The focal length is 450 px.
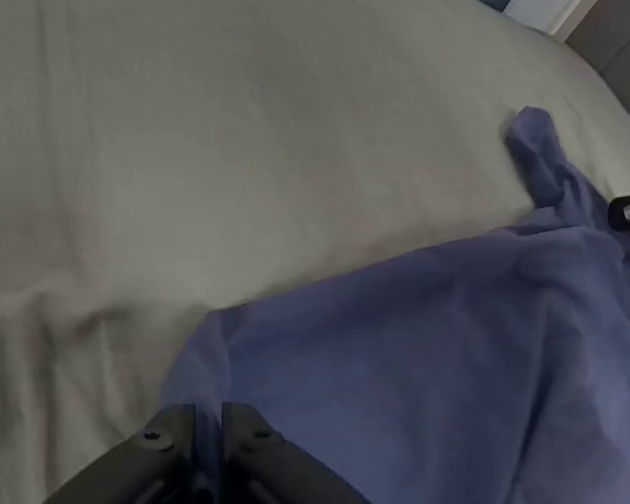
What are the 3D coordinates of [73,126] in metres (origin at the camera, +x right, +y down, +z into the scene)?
(-0.120, -0.063, 0.198)

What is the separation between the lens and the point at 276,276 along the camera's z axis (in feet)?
0.70

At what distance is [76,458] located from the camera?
0.13 m

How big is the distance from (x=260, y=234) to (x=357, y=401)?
0.302 ft

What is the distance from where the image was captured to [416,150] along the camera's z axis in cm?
33.8

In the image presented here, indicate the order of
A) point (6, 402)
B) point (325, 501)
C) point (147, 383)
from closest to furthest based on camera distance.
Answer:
1. point (325, 501)
2. point (6, 402)
3. point (147, 383)

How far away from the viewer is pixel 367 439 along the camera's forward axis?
0.601 feet

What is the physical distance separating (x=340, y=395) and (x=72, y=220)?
0.14 meters

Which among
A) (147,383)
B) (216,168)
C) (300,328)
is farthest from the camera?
(216,168)

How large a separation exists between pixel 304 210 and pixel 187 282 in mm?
85

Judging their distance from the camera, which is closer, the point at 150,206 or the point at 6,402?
the point at 6,402

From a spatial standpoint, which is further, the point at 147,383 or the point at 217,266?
the point at 217,266

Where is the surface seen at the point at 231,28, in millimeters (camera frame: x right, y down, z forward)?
(-58, -171, 314)

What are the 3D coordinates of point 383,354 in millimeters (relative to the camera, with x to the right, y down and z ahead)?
(33, 47, 206)

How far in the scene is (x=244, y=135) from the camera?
10.02 inches

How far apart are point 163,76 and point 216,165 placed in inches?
2.92

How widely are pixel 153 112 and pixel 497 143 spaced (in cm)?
33.7

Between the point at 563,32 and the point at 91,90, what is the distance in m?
1.26

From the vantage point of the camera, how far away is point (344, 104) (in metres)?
0.33

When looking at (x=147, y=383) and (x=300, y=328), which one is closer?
(x=147, y=383)

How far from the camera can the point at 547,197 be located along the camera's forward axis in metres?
0.40

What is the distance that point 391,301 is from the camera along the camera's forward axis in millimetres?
222

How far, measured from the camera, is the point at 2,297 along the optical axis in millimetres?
142
